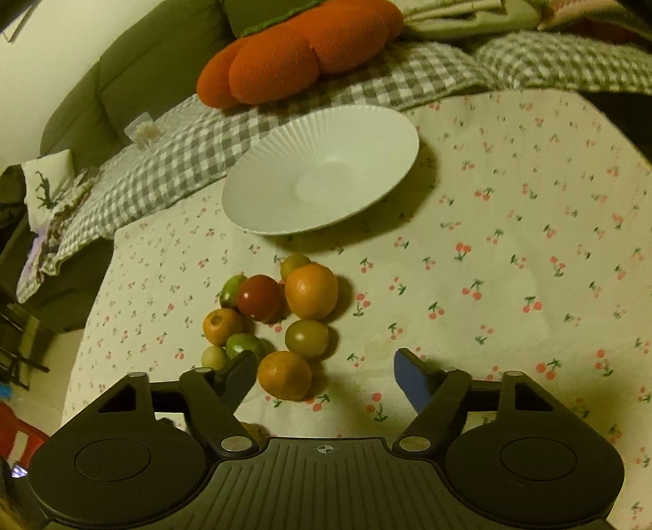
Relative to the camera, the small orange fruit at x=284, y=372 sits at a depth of 18.9 cm.
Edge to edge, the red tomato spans 3.7 cm.
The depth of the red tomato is 23.6 cm.
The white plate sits 33.5 cm from the camera.
